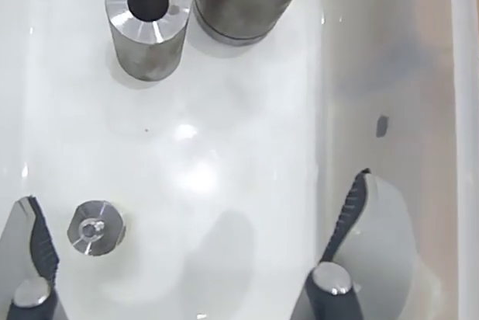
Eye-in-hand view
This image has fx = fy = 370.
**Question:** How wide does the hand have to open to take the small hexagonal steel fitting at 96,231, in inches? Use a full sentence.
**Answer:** Edge to edge, the small hexagonal steel fitting at 96,231 spans 0.9 inches.

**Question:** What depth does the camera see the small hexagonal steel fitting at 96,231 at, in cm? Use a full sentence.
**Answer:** The distance between the lens and the small hexagonal steel fitting at 96,231 is 16.3 centimeters.

